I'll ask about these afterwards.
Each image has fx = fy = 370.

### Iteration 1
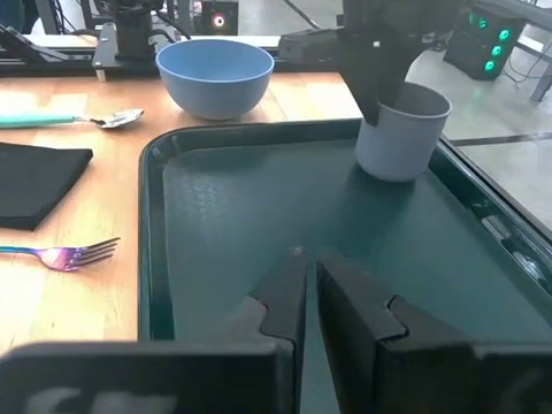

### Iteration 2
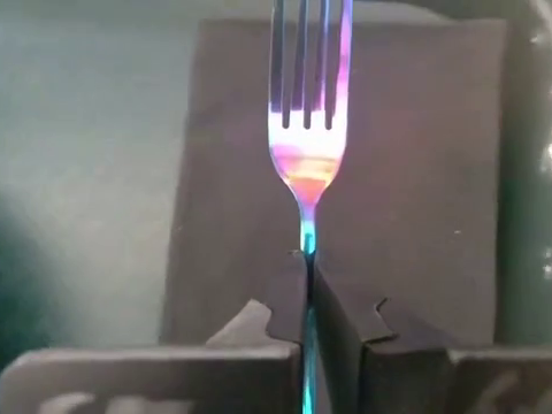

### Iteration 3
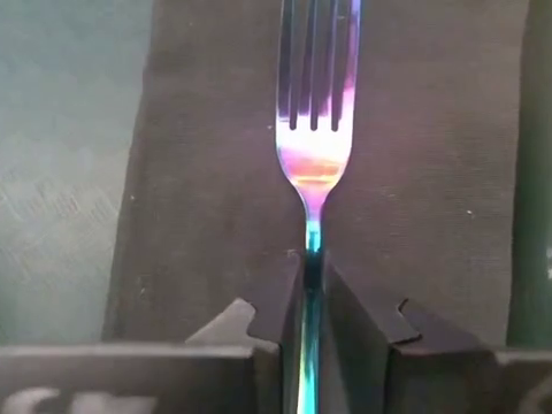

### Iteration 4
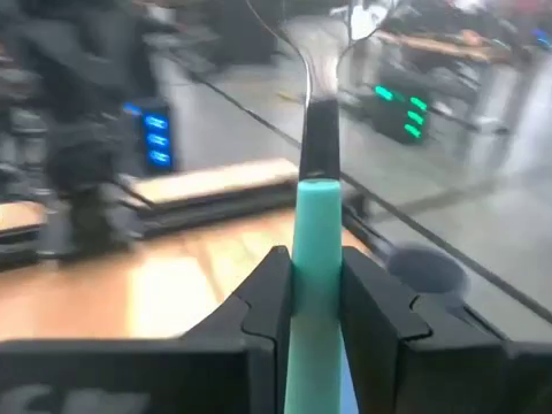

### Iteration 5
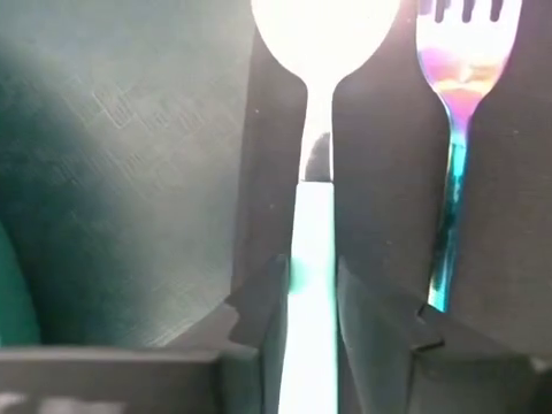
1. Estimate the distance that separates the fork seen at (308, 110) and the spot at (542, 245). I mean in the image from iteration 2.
9.3 cm
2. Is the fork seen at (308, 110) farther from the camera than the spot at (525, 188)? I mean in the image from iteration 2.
nope
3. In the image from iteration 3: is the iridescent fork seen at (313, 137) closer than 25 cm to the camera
yep
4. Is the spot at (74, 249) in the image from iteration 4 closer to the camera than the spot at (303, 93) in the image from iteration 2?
nope
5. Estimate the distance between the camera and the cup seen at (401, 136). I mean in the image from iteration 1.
38.7 cm
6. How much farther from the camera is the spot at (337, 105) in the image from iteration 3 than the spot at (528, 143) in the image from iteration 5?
2.2 cm
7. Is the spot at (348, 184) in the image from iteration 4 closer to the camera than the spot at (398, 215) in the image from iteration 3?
nope
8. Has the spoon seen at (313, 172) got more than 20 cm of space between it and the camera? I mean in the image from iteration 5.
nope
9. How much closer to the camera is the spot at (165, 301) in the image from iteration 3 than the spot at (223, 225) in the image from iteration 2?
3.0 cm
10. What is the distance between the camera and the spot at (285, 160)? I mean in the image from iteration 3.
11.4 cm
